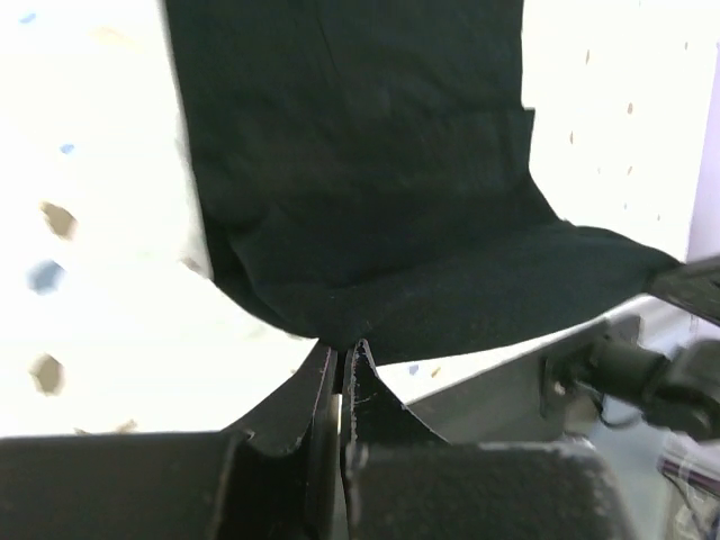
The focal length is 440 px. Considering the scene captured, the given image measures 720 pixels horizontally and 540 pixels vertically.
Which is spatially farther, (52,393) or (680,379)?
(680,379)

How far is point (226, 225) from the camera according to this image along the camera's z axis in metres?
0.229

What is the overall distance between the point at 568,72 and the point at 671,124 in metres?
0.225

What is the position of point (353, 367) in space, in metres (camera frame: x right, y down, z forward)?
(-0.003, 0.024, 0.113)

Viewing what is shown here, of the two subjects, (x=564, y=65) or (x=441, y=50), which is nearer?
(x=441, y=50)

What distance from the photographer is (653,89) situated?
1.551ft

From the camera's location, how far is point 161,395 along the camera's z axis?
0.230 m

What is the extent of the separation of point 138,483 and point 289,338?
24.0cm

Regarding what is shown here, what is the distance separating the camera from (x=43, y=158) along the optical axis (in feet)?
0.600

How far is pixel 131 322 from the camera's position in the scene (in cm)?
21.4

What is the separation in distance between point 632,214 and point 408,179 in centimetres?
34.5

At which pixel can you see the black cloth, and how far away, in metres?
(371, 181), 0.276 metres

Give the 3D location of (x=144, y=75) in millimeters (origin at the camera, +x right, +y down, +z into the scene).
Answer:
(-102, -90, 199)

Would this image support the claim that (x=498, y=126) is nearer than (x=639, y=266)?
No

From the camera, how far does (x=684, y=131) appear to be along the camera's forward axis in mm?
538

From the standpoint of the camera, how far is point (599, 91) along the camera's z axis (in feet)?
1.354

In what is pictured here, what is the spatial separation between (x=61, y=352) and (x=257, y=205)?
115mm

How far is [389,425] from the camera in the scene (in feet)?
0.257
